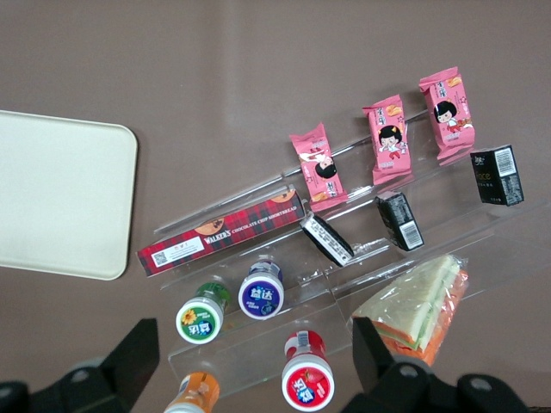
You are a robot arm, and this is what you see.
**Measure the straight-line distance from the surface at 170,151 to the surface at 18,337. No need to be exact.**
My estimate is 44 cm.

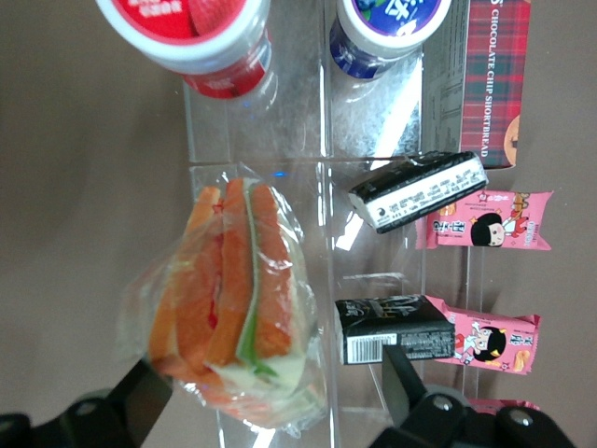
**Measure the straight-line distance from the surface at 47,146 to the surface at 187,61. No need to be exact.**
My estimate is 29 cm.

